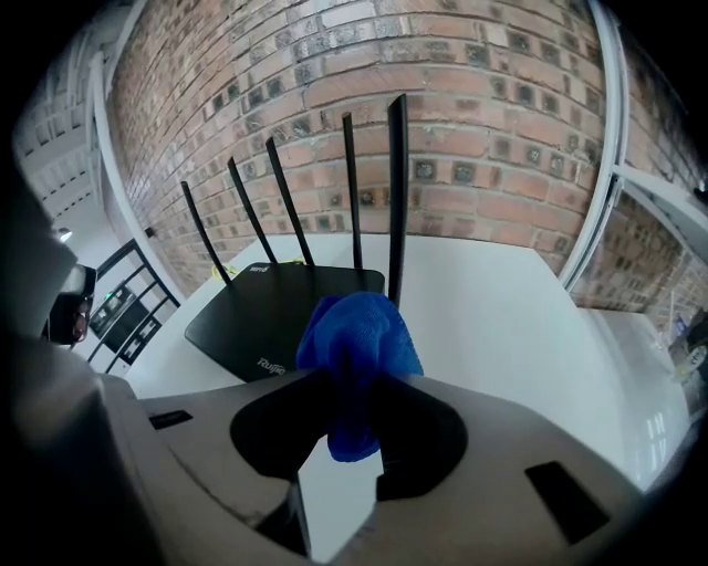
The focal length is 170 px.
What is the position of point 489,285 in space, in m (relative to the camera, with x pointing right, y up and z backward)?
(0.230, -0.006, -0.238)

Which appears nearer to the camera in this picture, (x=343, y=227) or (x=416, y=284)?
(x=416, y=284)

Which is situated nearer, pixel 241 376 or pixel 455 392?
pixel 455 392

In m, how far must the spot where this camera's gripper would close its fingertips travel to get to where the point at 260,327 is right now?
0.121

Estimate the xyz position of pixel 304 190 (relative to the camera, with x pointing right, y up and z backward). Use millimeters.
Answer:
(-129, 240, -394)

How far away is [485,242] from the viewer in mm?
337

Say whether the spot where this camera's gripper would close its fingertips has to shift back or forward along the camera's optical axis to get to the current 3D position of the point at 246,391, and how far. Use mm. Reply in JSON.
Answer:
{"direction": "back", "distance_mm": 50}

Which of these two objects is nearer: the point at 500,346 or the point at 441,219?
the point at 500,346

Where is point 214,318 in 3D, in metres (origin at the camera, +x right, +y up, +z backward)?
(-0.196, -0.051, -0.190)

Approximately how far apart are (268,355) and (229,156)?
1.931ft

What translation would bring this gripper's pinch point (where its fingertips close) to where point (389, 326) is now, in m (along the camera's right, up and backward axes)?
(0.031, 0.023, -0.003)

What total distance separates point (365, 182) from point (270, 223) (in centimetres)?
33.7

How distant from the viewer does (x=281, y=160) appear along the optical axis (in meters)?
0.353

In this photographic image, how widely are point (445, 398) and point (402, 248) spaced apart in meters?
0.110

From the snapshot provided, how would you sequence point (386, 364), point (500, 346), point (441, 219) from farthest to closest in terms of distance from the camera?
1. point (441, 219)
2. point (500, 346)
3. point (386, 364)

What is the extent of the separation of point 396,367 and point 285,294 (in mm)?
169

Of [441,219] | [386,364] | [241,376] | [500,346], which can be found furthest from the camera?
[441,219]

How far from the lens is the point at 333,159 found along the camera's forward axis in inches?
12.87

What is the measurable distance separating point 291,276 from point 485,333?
282mm

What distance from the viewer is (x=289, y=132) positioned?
0.985 ft

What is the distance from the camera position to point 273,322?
0.585ft

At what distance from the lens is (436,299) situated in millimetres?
236

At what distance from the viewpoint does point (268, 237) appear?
51.6cm

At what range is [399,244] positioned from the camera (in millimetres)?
132

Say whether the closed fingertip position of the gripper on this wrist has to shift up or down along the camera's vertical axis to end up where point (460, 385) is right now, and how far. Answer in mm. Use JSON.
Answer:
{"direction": "down", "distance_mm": 55}

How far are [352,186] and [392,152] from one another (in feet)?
0.287

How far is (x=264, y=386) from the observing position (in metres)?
0.065
